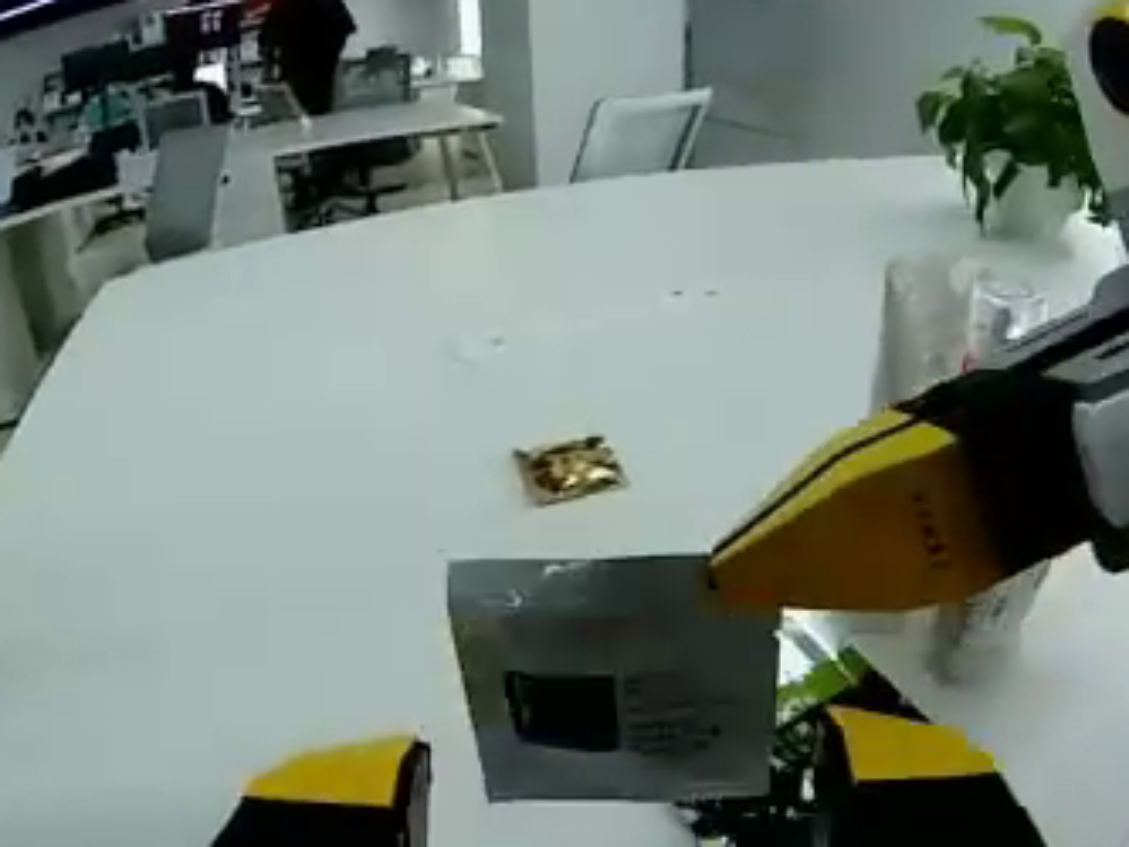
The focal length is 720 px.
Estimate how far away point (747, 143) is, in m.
3.556
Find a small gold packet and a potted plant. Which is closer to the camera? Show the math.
Small gold packet: pixel (567, 469), depth: about 46.4 cm
Potted plant: pixel (1005, 127), depth: about 84.8 cm
Depths: 46.4 < 84.8
Closer to the camera: small gold packet
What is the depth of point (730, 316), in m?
0.678
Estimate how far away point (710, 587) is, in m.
0.126
